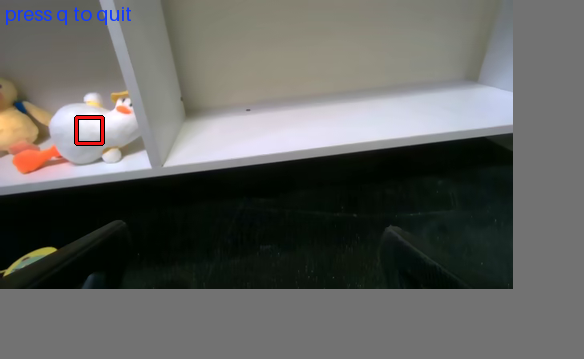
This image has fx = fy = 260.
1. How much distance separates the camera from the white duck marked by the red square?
The scene depth at the white duck marked by the red square is 31.4 centimeters.
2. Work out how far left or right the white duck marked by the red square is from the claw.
The side-to-side move that centers the gripper on the white duck marked by the red square is 20.4 centimeters to the left.
